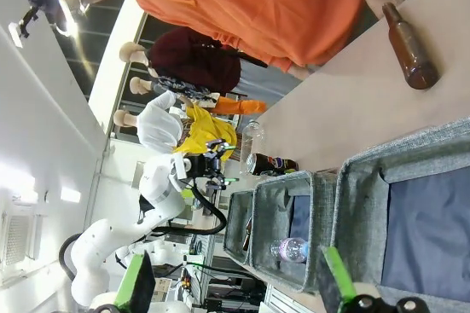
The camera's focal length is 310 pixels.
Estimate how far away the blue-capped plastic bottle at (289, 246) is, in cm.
68.7
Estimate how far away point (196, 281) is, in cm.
233.3
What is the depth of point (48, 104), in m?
2.88
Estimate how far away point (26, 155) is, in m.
2.62
